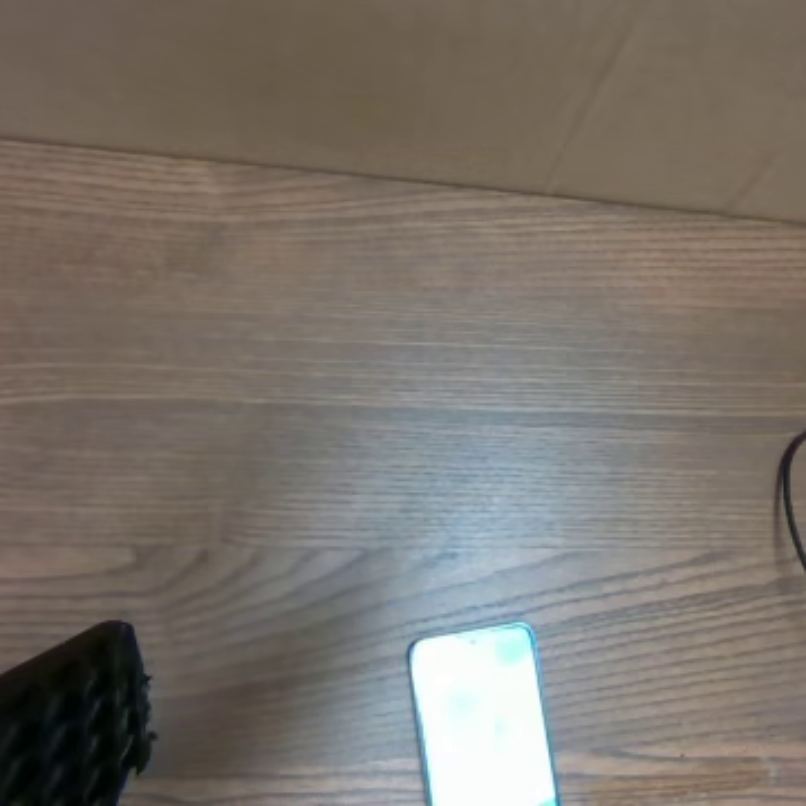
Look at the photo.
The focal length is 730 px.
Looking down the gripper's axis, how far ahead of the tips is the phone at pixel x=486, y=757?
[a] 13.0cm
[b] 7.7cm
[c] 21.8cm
c

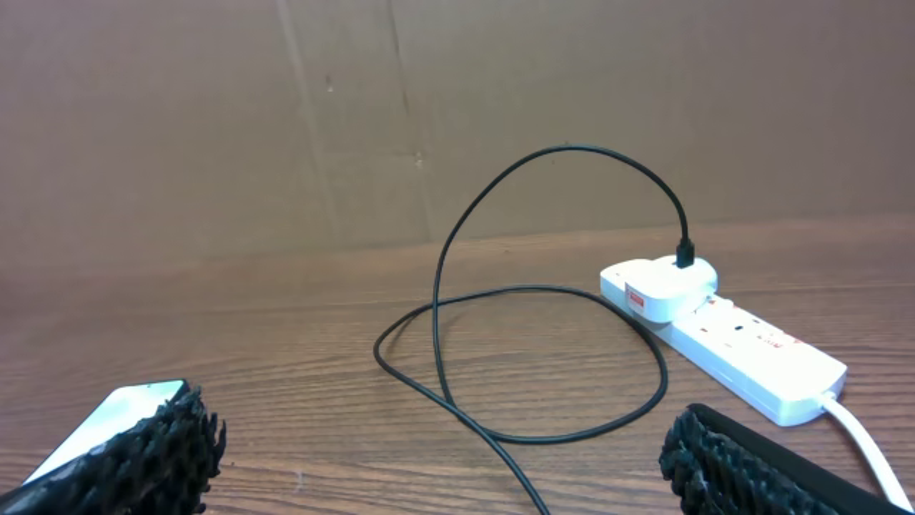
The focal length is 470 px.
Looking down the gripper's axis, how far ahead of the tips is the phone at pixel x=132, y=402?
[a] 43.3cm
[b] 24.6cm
b

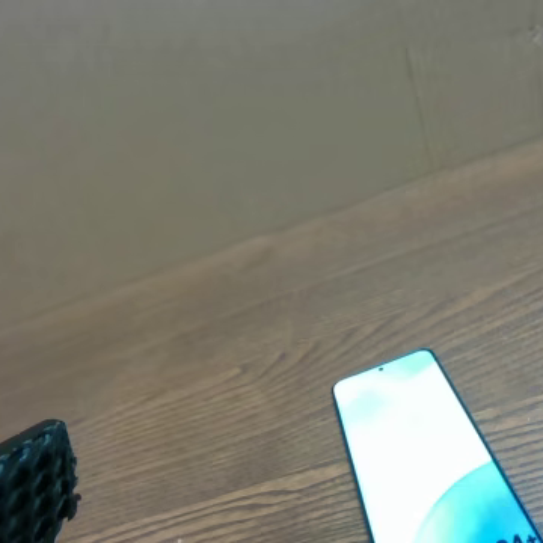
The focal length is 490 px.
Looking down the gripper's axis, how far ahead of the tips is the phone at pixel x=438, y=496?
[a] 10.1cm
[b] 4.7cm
a

